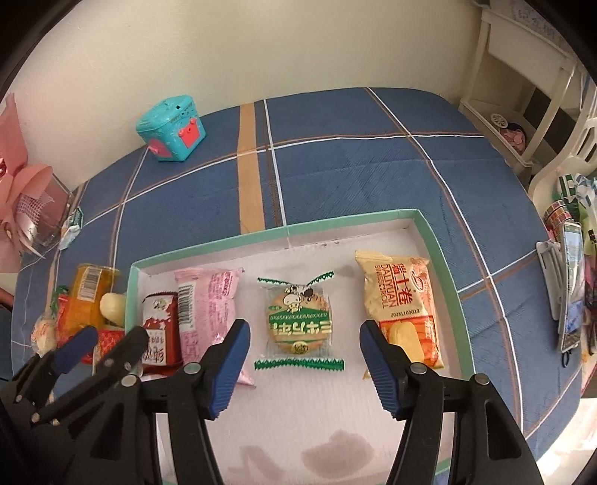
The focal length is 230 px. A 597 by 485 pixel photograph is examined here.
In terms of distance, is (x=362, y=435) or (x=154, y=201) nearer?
(x=362, y=435)

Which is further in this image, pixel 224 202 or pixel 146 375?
pixel 224 202

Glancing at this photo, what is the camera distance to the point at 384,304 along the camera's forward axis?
0.164 m

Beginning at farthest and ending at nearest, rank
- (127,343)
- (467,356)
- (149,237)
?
1. (149,237)
2. (467,356)
3. (127,343)

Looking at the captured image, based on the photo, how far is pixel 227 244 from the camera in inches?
7.79

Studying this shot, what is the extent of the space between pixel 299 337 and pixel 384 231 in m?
0.128

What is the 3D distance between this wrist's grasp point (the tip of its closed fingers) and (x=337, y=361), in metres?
0.057

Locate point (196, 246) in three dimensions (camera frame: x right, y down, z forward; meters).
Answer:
(-0.096, -0.014, 0.193)

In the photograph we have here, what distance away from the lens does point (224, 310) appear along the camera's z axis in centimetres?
16.6

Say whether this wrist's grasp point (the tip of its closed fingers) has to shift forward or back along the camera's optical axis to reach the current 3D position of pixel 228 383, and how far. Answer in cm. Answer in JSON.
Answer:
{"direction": "back", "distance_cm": 5.3}

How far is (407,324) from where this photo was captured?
0.147m

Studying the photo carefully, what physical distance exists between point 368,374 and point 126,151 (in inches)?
21.89

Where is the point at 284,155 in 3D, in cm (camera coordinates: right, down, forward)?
(-2.2, -13.3, 26.5)

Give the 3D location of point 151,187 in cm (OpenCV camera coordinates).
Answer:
(-22.5, -11.2, 27.5)

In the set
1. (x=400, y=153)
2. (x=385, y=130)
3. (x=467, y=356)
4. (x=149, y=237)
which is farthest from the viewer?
(x=385, y=130)

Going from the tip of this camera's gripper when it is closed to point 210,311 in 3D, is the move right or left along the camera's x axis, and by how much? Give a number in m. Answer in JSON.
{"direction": "left", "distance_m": 0.069}

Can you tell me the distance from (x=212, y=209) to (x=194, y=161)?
0.109 meters

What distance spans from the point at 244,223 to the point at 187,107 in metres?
0.207

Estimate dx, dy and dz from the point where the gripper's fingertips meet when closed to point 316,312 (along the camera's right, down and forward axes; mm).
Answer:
(9, 1, 40)

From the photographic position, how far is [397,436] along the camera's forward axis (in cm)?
14.0

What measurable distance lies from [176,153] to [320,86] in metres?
0.284

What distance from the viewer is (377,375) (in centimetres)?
8.4

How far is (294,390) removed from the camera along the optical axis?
165 millimetres

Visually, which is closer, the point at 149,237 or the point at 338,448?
the point at 338,448

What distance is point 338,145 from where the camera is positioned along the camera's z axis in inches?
10.56

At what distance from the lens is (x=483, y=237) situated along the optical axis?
0.674 ft

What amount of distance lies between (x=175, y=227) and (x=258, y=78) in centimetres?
29.9
